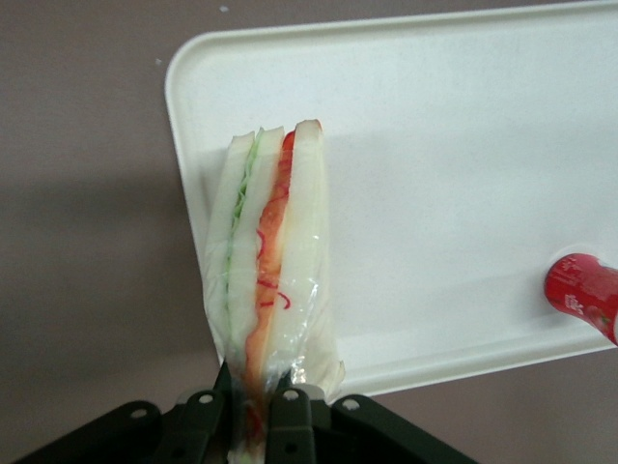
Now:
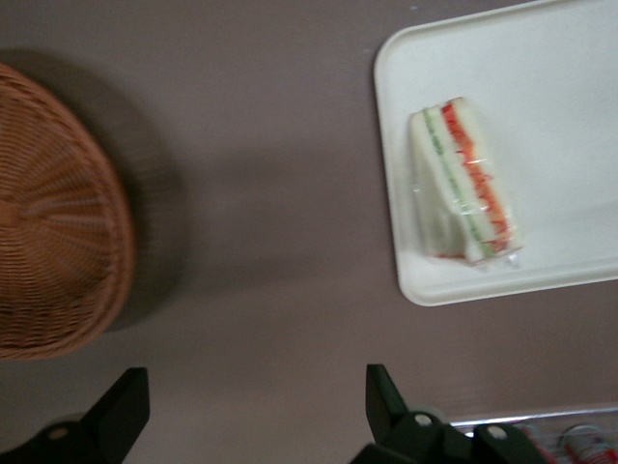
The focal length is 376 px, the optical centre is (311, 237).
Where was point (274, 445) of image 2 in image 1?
out of view
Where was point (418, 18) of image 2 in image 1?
[230, 23]
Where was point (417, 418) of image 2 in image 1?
on the gripper
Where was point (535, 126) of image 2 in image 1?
[395, 180]
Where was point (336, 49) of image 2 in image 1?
[109, 54]
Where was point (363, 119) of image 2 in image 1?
[159, 158]
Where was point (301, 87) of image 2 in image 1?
[58, 105]
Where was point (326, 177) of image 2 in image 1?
[109, 239]
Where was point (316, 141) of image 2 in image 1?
[88, 186]
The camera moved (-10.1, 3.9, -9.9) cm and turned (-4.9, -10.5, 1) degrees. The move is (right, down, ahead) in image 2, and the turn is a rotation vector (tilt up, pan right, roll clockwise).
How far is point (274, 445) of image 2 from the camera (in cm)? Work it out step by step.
In image 1: out of view, so can't triangulate
Estimated depth ~ 48.7 cm
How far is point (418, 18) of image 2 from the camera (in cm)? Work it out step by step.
In image 1: (230, 23)
Lens distortion: small
Without the rotation = (230, 23) rotated by (4.9, 10.5, -1) degrees = (294, -15)
Shift in x = 294 - 418 = -124 px
Pixels from centre = 294 - 311 = -17 px
Depth = (focal length * move right - pixels from centre * move ahead) / shift = (376 * (-10.1) - (-17) * (-9.9)) / (-124) = (-3797.6 - 168.3) / (-124) = -3965.9 / (-124) = 32.0 cm
